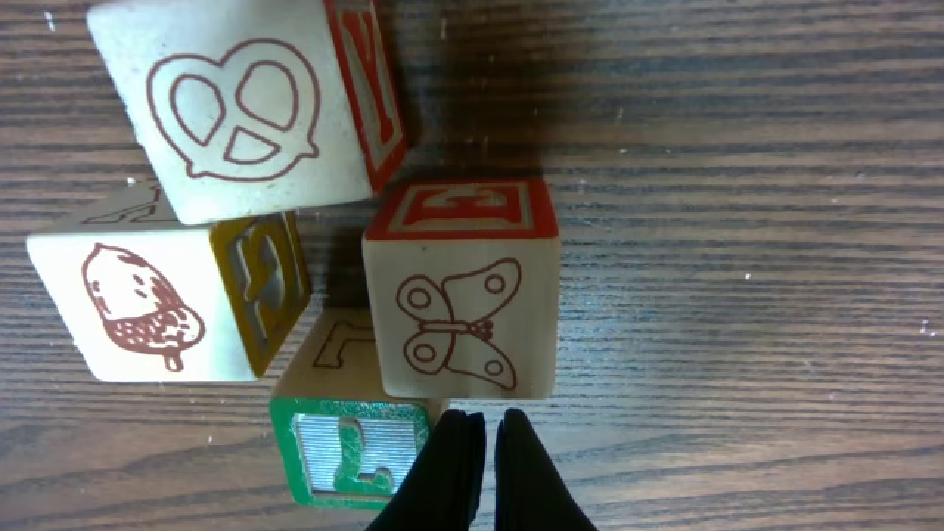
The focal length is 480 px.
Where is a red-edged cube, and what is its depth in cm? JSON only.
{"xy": [460, 236], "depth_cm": 7.1}
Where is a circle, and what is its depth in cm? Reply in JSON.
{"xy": [493, 280], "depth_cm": 7.2}
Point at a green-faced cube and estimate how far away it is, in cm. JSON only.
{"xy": [351, 432], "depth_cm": 8.9}
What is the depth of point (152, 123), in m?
0.063
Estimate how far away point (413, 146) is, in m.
0.093
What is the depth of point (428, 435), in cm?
8.8
